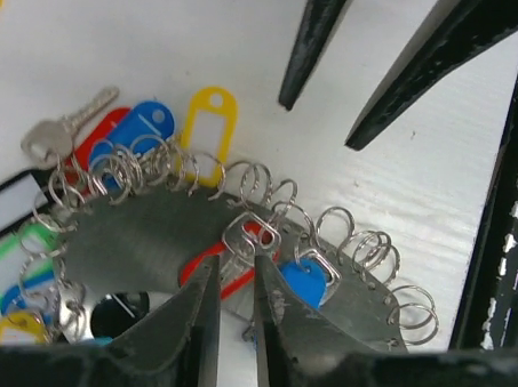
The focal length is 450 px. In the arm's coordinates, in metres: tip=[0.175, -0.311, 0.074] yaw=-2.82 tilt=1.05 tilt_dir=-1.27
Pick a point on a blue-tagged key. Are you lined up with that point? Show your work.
Blue-tagged key: pixel (150, 119)
Where the gripper would land if it went straight down: (233, 269)
Error right in the image ≈ -0.040 m
Error up in the image ≈ 0.071 m
Image right, in the arm's axes = (cos(yaw), sin(yaw)) = (cos(-2.82), sin(-2.82)) = (-0.949, -0.316)
Image up, in the arm's axes = (-sin(yaw), cos(yaw)) = (0.316, -0.949)
Move = error right · image right + error up · image up = -0.040 · (-0.949, -0.316) + 0.071 · (0.316, -0.949) = (0.060, -0.055) m
Target = tip + move = (0.175, -0.311) + (0.060, -0.055) = (0.235, -0.366) m
Distance to move = √(0.060² + (-0.055)²) = 0.081 m
Lined up (within 0.02 m)? 0.081 ≥ 0.02, so no
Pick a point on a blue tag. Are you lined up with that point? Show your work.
Blue tag: pixel (308, 279)
Where the gripper would land if it went straight down: (233, 269)
Error right in the image ≈ 0.033 m
Error up in the image ≈ -0.005 m
Image right, in the arm's axes = (cos(yaw), sin(yaw)) = (cos(-2.82), sin(-2.82)) = (-0.949, -0.316)
Image up, in the arm's axes = (-sin(yaw), cos(yaw)) = (0.316, -0.949)
Move = error right · image right + error up · image up = 0.033 · (-0.949, -0.316) + (-0.005) · (0.316, -0.949) = (-0.033, -0.006) m
Target = tip + move = (0.175, -0.311) + (-0.033, -0.006) = (0.142, -0.317) m
Distance to move = √((-0.033)² + (-0.006)²) = 0.034 m
Lined up (within 0.02 m)? 0.034 ≥ 0.02, so no
